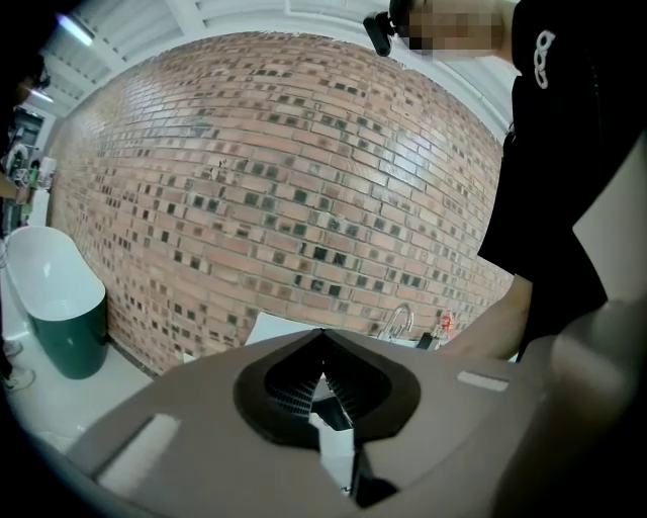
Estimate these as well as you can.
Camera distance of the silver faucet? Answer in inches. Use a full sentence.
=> The silver faucet lies at roughly 24.9 in from the camera.
